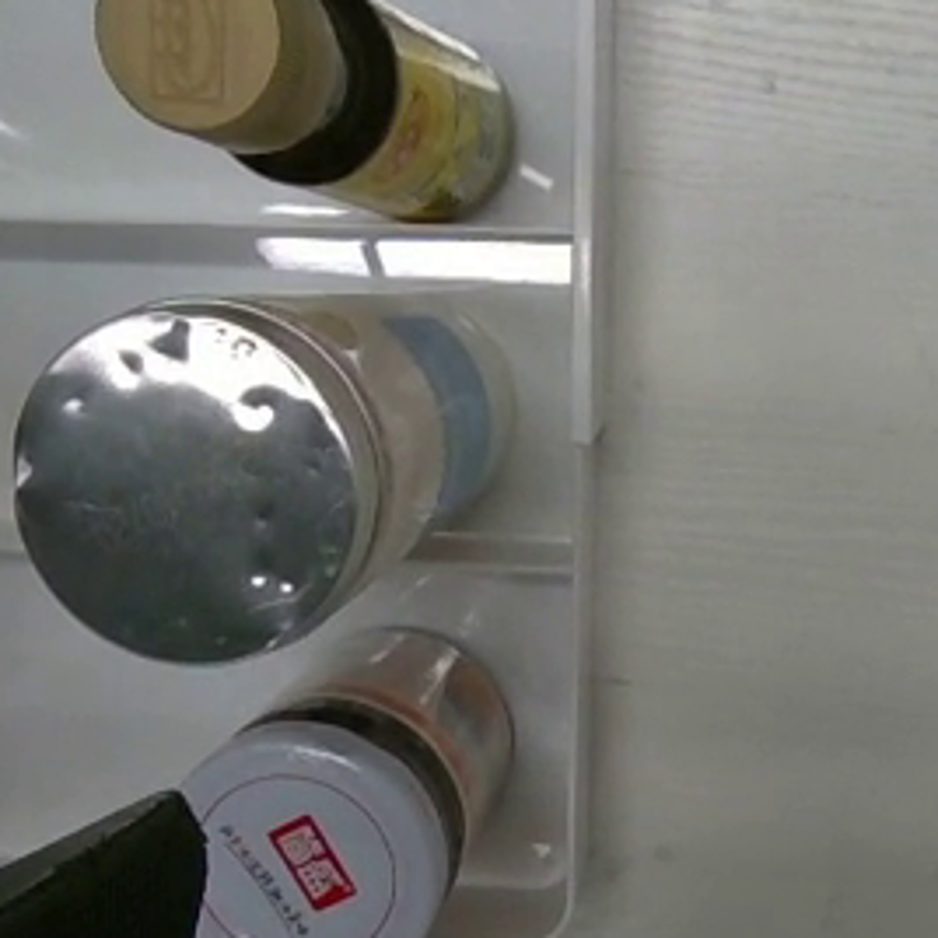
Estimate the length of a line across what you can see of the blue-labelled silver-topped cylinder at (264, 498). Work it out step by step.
True size: about 5.6 cm
Endpoints: (264, 299), (264, 649)
Size in pixels = 649 - 299 = 350 px
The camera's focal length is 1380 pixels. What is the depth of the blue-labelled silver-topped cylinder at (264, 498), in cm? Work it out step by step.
Depth = focal length * true size / size in pixels = 1380 * 5.6 / 350 = 22.1 cm
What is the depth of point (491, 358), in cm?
34.2
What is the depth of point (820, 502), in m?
0.361
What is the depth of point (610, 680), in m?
0.378
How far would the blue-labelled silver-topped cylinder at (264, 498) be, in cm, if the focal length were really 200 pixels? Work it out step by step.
Depth = focal length * true size / size in pixels = 200 * 5.6 / 350 = 3.2 cm
